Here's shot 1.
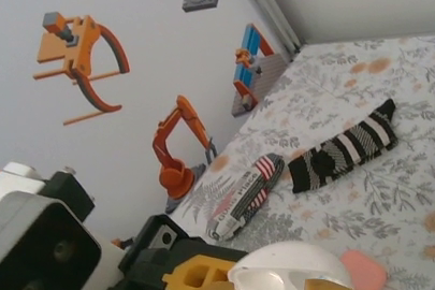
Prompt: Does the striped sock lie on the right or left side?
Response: Right

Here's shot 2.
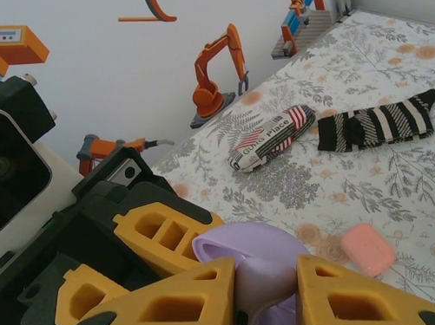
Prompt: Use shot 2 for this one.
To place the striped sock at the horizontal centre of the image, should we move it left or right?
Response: Left

